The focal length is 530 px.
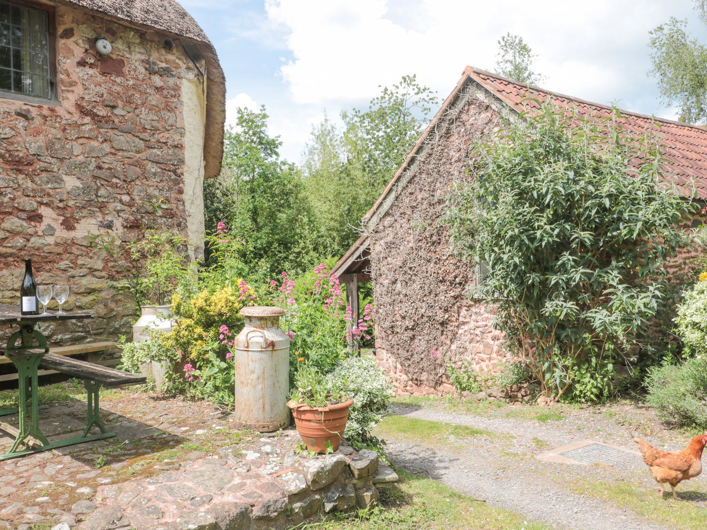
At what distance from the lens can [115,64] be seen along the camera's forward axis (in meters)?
7.19

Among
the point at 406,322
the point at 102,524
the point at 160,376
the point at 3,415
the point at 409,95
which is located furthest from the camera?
the point at 409,95

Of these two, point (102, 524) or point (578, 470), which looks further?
point (578, 470)

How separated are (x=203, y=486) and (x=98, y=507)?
580mm

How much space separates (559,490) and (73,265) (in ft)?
20.2

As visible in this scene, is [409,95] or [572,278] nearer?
[572,278]

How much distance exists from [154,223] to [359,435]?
4.79 meters

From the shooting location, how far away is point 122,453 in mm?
3811

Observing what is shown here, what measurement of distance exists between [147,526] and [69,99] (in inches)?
232

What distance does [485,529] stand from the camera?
148 inches

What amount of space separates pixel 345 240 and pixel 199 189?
37.1ft

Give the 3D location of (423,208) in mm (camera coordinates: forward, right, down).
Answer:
(9164, 1223, -982)

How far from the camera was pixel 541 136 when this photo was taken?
6.75 meters

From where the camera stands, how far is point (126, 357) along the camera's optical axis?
18.7ft

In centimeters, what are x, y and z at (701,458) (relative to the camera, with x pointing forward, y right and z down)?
(470, 309, 172)

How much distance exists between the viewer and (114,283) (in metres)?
7.14

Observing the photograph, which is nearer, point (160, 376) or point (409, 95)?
point (160, 376)

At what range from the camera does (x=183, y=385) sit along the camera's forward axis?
18.0 feet

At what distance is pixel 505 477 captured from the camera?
4.89 metres

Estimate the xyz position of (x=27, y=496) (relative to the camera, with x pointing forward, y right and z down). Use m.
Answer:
(3.09, -1.90, 1.36)

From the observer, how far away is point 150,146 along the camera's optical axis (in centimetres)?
753

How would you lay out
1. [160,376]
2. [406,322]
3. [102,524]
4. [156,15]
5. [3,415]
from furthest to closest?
1. [406,322]
2. [156,15]
3. [160,376]
4. [3,415]
5. [102,524]

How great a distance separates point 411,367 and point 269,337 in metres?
5.85
